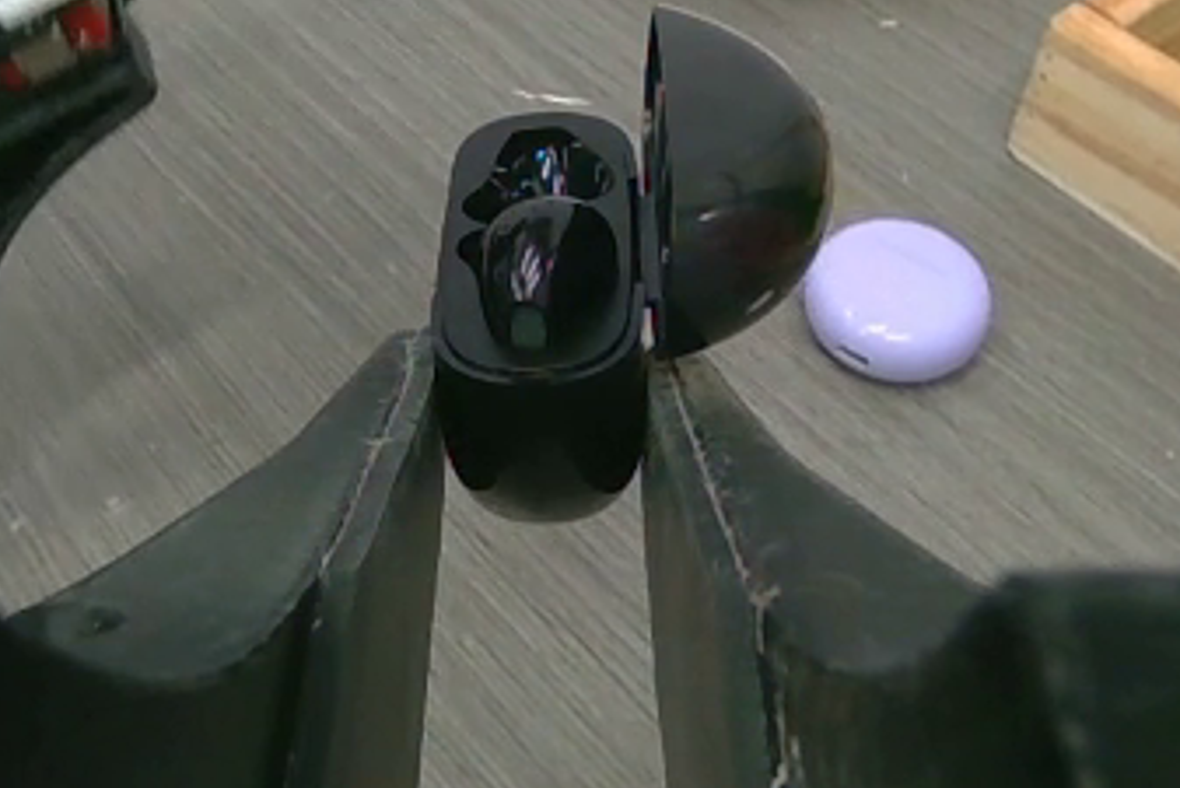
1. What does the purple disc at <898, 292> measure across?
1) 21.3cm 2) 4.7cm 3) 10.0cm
2
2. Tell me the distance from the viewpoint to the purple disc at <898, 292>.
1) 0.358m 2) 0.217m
1
